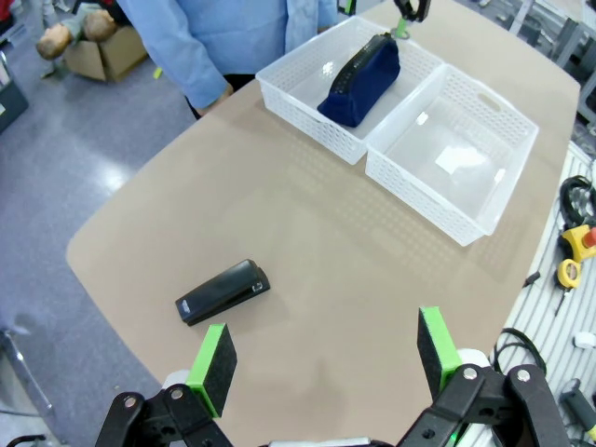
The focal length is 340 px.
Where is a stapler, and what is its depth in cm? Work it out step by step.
Pixel: (223, 291)
Edge pixels: (179, 312), (263, 271)
Size in the image = √((263 - 179)² + (312 - 271)²) = 93 px
Physical size ≈ 11.6 cm
Distance from the camera = focal length · physical size / size in the image = 340 · 11.6 / 93 = 42.4 cm
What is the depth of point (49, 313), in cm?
132.8
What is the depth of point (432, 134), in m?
0.560
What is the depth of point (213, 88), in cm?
65.0
